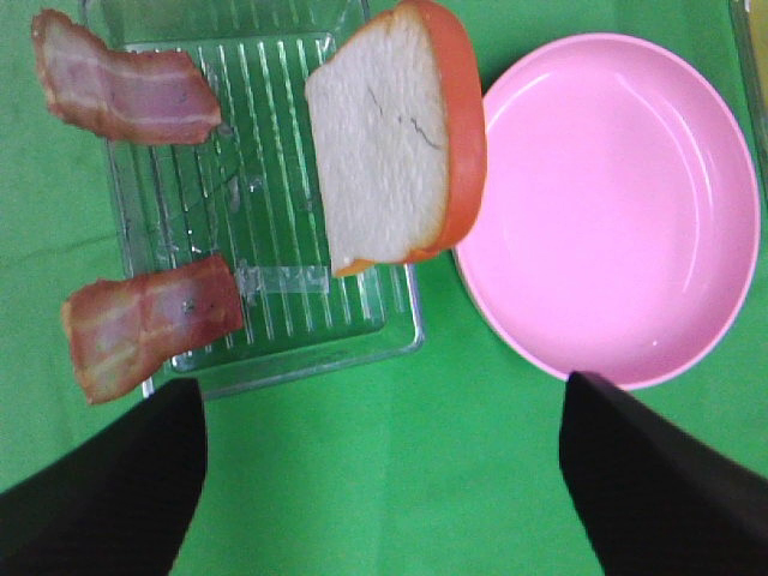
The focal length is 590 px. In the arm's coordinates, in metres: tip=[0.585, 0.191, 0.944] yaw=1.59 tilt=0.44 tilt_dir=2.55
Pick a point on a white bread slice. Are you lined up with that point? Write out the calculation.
White bread slice: pixel (396, 102)
Going straight down, the gripper lands at: (271, 314)
Offset right in the picture: about 0.040 m
Offset up in the picture: about 0.096 m
Picture right, in the arm's axes = (cos(yaw), sin(yaw)) = (cos(1.59), sin(1.59)) = (-0.019, 1.000)
Picture up, in the arm's axes = (-sin(yaw), cos(yaw)) = (-1.000, -0.019)
Move = offset right * picture right + offset up * picture up = 0.040 * (-0.019, 1.000) + 0.096 * (-1.000, -0.019) = (-0.097, 0.038) m
Target = tip + move = (0.585, 0.191) + (-0.097, 0.038) = (0.488, 0.229) m
Distance to move = sqrt((-0.097)^2 + 0.038^2) = 0.104 m
Lined up (within 0.02 m)? 0.104 >= 0.02, so no
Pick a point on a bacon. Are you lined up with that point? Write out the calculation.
Bacon: pixel (148, 96)
Going straight down, the gripper lands at: (271, 314)
Offset right in the picture: about -0.064 m
Offset up in the picture: about 0.113 m
Picture right, in the arm's axes = (cos(yaw), sin(yaw)) = (cos(1.59), sin(1.59)) = (-0.019, 1.000)
Picture up, in the arm's axes = (-sin(yaw), cos(yaw)) = (-1.000, -0.019)
Move = offset right * picture right + offset up * picture up = -0.064 * (-0.019, 1.000) + 0.113 * (-1.000, -0.019) = (-0.112, -0.066) m
Target = tip + move = (0.585, 0.191) + (-0.112, -0.066) = (0.473, 0.125) m
Distance to move = sqrt((-0.112)^2 + (-0.066)^2) = 0.130 m
Lined up (within 0.02 m)? 0.130 >= 0.02, so no
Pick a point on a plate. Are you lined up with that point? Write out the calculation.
Plate: pixel (606, 258)
Going straight down, the gripper lands at: (271, 314)
Offset right in the picture: about 0.212 m
Offset up in the picture: about 0.035 m
Picture right, in the arm's axes = (cos(yaw), sin(yaw)) = (cos(1.59), sin(1.59)) = (-0.019, 1.000)
Picture up, in the arm's axes = (-sin(yaw), cos(yaw)) = (-1.000, -0.019)
Move = offset right * picture right + offset up * picture up = 0.212 * (-0.019, 1.000) + 0.035 * (-1.000, -0.019) = (-0.039, 0.211) m
Target = tip + move = (0.585, 0.191) + (-0.039, 0.211) = (0.546, 0.402) m
Distance to move = sqrt((-0.039)^2 + 0.211^2) = 0.215 m
Lined up (within 0.02 m)? 0.215 >= 0.02, so no
